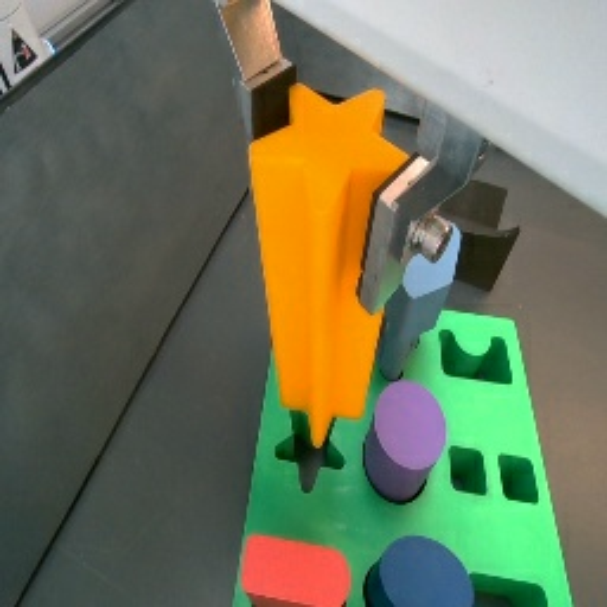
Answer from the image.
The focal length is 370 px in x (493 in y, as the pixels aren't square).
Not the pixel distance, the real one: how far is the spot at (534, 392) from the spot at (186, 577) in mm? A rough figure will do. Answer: Somewhere around 357 mm.
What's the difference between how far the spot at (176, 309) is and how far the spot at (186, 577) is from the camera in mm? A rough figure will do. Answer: Just about 115 mm.
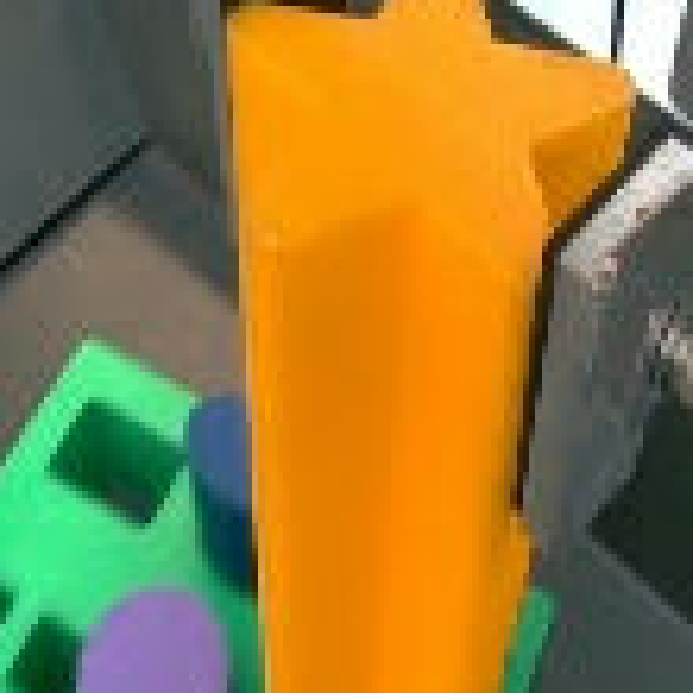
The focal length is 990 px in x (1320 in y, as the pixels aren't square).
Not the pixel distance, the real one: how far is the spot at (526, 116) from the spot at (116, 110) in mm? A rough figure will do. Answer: Somewhere around 470 mm.
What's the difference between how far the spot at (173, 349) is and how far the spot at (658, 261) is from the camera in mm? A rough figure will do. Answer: Just about 402 mm.
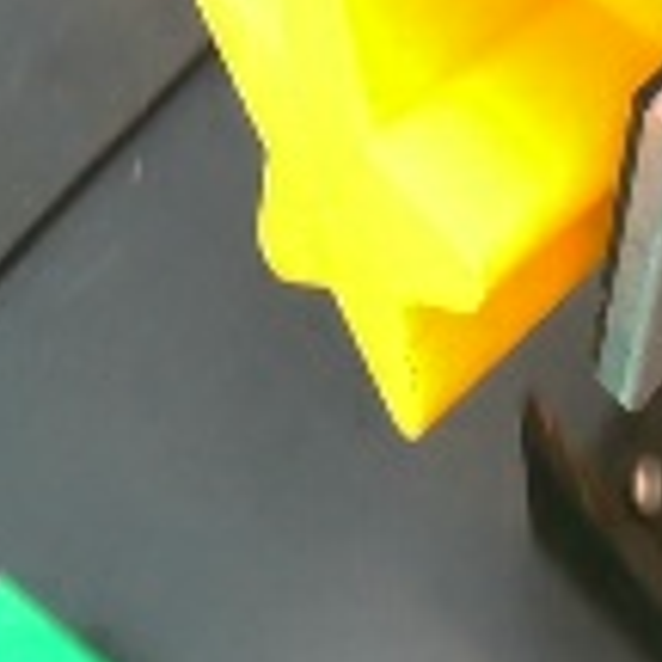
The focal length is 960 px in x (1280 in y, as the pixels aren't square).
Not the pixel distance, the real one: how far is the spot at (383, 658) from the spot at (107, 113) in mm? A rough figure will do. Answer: Somewhere around 201 mm.
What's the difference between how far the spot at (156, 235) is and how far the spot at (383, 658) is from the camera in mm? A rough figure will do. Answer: Just about 83 mm.
